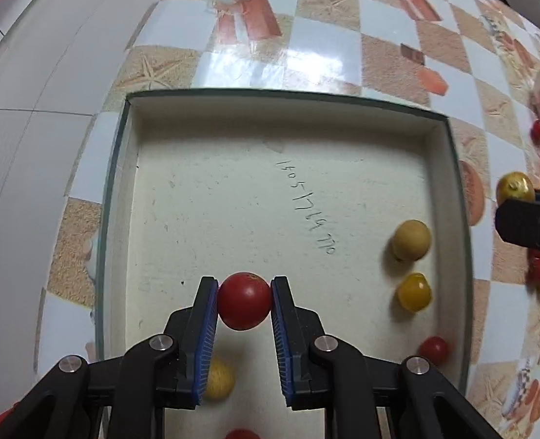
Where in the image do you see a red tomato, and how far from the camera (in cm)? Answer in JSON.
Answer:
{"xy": [244, 301], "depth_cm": 10.9}

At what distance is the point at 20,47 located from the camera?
80.6 centimetres

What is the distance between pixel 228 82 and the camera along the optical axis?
198mm

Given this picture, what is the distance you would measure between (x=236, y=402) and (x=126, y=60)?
25.2 centimetres

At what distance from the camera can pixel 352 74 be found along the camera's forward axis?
0.212 metres

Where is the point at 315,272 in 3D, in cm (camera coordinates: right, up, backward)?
(2.6, -3.1, -17.2)

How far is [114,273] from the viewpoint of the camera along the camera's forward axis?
0.150 m

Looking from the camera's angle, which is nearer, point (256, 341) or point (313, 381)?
point (313, 381)

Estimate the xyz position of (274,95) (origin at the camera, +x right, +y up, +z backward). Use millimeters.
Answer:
(3, 71, -164)

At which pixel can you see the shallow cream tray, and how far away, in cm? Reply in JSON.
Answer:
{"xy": [241, 148], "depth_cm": 18.3}

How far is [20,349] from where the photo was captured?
612 mm

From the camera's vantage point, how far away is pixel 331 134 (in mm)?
191

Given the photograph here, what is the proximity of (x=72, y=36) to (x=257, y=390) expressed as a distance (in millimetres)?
1321

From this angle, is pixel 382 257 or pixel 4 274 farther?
pixel 4 274

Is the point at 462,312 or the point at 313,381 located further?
the point at 462,312

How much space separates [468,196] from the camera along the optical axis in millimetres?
200

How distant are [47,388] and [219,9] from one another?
10.95 inches

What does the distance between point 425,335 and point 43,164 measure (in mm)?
1014

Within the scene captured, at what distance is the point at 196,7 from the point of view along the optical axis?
210 mm
